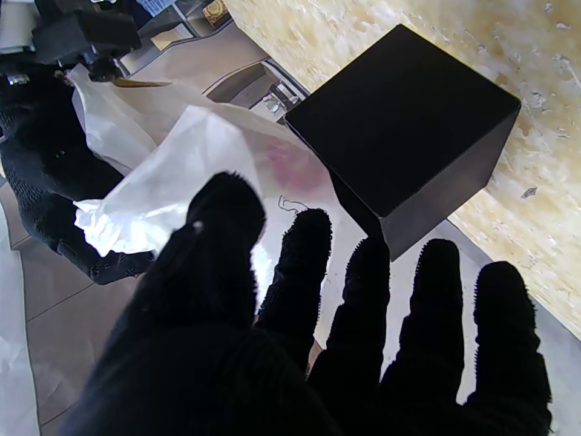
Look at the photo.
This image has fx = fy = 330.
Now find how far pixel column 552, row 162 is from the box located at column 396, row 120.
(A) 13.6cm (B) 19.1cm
A
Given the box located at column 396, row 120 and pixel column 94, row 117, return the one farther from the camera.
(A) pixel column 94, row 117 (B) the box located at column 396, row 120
B
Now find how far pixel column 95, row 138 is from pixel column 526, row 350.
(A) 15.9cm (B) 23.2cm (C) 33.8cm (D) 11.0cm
B
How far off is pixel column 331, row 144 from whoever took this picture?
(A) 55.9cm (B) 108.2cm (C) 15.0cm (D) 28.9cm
D
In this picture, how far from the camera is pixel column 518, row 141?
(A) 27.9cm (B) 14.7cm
A
